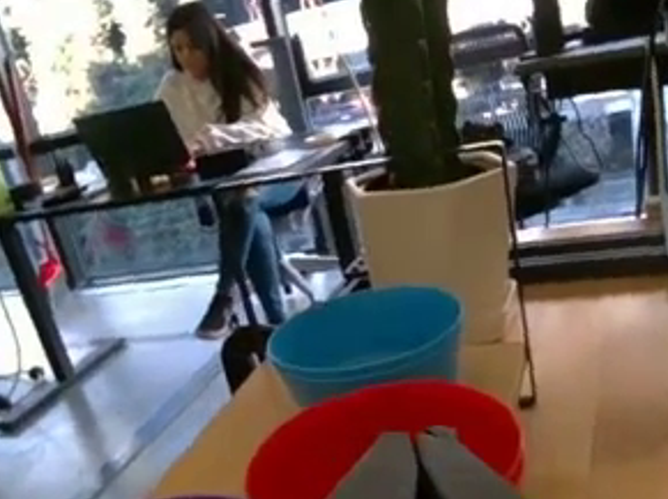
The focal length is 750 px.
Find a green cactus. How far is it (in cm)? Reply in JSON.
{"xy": [415, 14], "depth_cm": 54.6}
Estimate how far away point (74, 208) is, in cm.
235.2
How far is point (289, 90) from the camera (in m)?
3.408
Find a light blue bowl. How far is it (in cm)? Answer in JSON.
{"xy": [369, 339], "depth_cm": 48.8}
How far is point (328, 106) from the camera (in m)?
3.496
